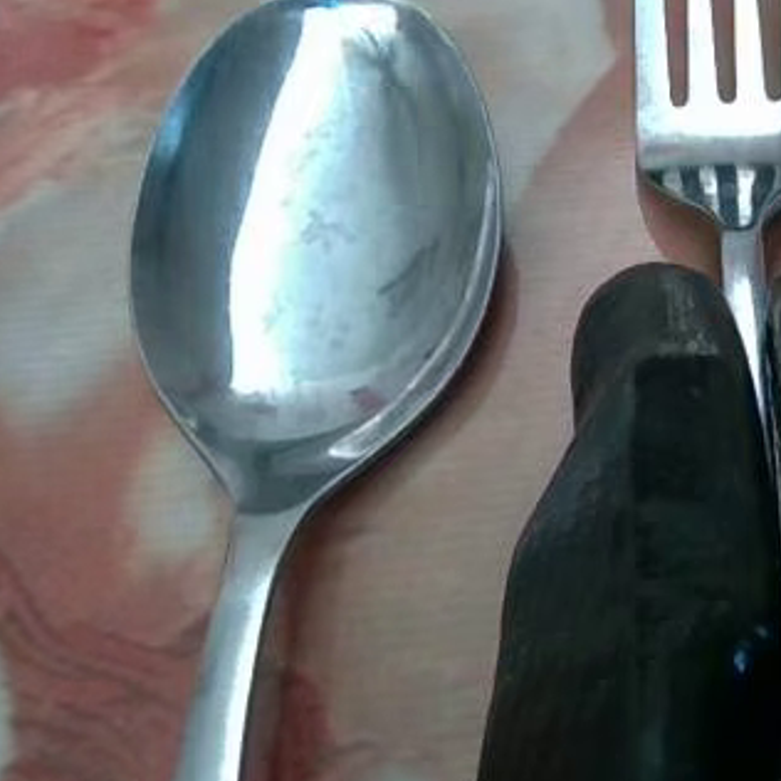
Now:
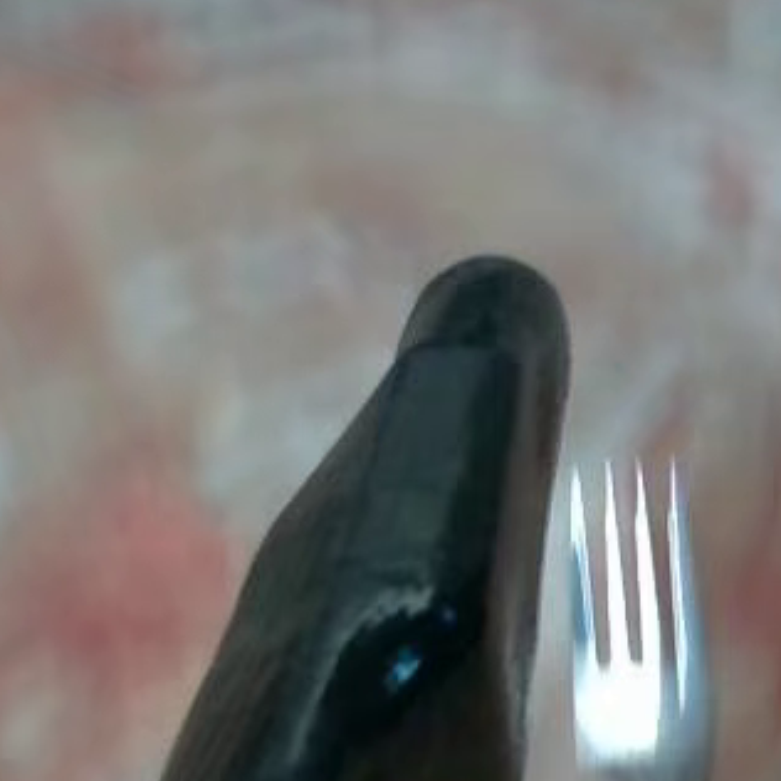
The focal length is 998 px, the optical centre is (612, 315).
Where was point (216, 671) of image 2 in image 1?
on the gripper
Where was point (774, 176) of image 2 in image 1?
out of view
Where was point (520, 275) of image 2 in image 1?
on the gripper
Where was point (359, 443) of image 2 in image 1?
on the gripper
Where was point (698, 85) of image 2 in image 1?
out of view
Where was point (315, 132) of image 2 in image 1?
out of view
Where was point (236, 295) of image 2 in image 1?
out of view
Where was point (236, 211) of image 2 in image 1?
out of view
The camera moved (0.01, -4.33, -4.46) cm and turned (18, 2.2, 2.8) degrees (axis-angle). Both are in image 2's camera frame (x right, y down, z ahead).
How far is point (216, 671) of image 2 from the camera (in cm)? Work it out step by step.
Same point in image 1: it moves with the camera, so can't triangulate
Depth by eye ≈ 6.2 cm
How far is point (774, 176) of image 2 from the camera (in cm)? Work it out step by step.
Same point in image 1: out of view, so can't triangulate
Depth by eye ≈ 30.2 cm
